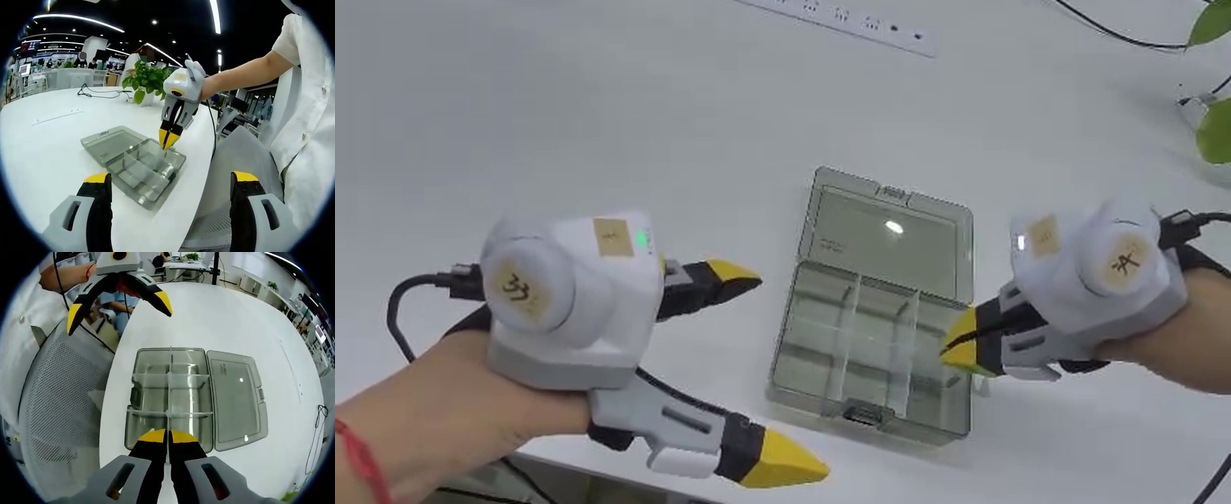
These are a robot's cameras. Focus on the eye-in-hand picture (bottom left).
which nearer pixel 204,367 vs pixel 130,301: pixel 204,367
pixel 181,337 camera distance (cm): 25.2
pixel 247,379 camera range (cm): 17.1
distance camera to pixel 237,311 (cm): 31.5
